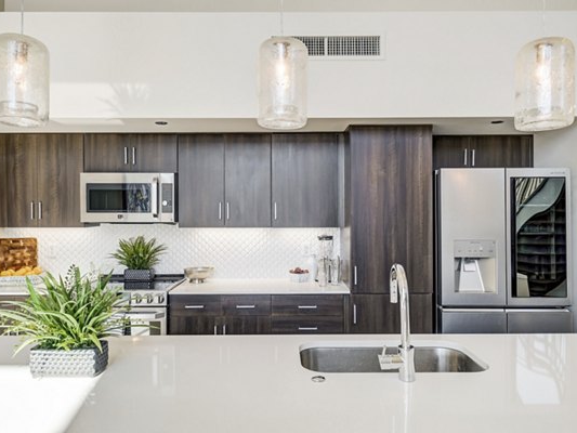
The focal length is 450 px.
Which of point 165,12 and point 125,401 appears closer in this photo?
point 125,401

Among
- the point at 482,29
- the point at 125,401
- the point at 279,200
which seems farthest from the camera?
the point at 279,200

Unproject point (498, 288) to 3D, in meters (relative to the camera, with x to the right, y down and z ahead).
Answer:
(1.52, 0.52, 3.30)

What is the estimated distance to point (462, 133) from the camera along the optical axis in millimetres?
3824

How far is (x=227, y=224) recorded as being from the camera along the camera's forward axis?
385cm

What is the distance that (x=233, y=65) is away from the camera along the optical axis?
317 centimetres

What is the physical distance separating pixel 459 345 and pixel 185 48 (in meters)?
2.57

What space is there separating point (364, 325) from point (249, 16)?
240 centimetres

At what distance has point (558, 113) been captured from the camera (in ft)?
5.72

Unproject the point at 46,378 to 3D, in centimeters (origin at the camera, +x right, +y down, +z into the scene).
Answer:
(-85, 57, 157)

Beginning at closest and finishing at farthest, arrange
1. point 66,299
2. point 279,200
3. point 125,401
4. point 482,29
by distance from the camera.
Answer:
point 125,401 < point 66,299 < point 482,29 < point 279,200

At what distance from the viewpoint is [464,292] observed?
332cm

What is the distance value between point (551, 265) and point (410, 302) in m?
1.03

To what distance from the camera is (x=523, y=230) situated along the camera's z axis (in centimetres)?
332

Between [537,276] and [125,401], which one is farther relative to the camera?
[537,276]

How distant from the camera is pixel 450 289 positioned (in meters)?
3.32

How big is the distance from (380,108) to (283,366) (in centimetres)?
211

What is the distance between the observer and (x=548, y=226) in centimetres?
332

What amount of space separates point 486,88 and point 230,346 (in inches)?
99.7

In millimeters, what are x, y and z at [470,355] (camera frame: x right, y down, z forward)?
(759, 581, 1899)

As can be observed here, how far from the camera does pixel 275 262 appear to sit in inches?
163

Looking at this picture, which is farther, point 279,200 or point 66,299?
point 279,200

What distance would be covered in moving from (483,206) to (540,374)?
1.89 meters
